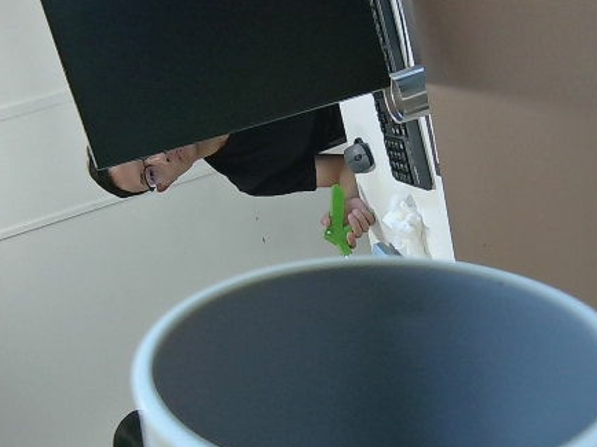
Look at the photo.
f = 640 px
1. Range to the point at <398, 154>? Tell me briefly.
I'd say 1.062 metres.
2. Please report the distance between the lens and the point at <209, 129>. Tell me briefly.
Close to 0.640 metres.
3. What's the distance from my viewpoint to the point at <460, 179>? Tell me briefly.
The camera is 0.671 metres from the point at <460, 179>.
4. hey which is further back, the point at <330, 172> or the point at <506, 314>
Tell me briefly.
The farther one is the point at <330, 172>.
